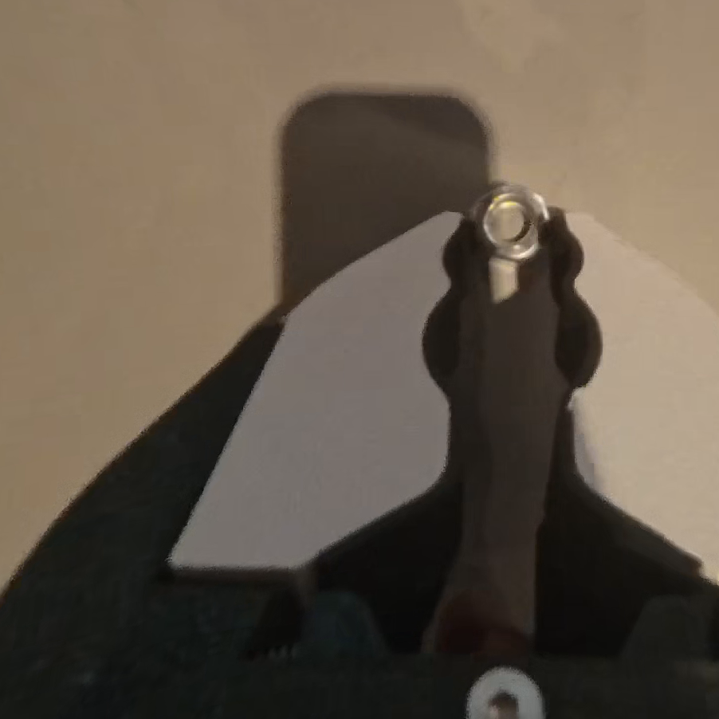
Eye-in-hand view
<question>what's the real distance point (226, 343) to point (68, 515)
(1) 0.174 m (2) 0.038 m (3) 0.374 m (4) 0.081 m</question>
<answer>4</answer>
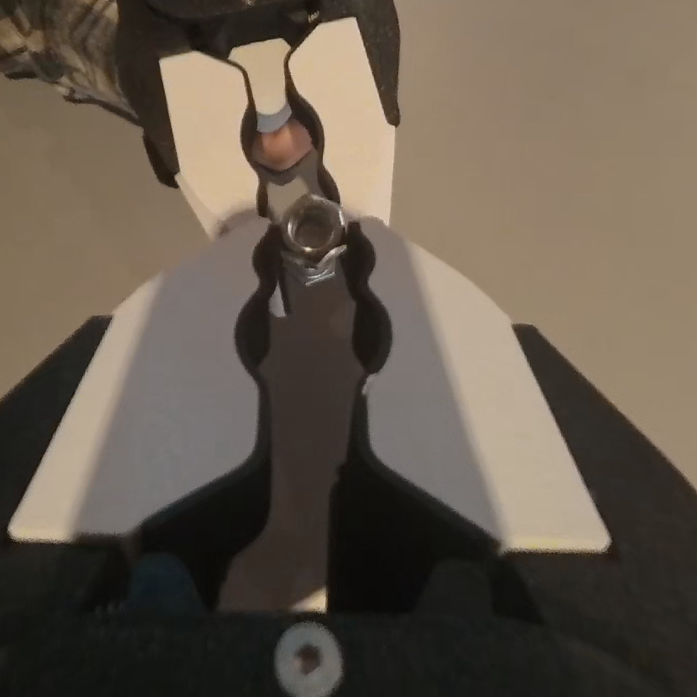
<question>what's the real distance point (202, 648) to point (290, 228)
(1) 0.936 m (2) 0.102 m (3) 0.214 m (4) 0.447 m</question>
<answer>2</answer>
